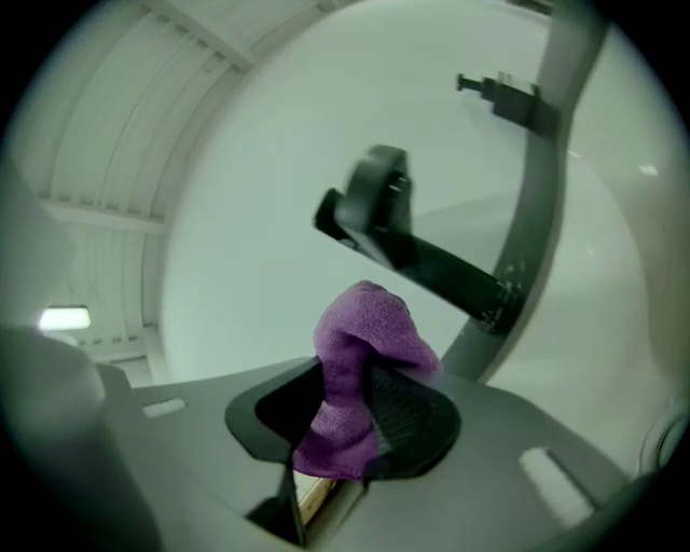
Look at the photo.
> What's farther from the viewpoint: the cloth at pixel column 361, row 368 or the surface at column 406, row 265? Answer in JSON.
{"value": "surface at column 406, row 265"}
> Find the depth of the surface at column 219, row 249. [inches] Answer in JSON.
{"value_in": 17.3}
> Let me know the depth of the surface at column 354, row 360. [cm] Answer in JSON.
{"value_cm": 9.4}
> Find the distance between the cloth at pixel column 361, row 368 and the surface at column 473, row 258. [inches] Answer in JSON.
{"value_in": 8.0}
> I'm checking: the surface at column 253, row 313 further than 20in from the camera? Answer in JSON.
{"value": false}
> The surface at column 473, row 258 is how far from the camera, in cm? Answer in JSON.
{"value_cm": 18.7}
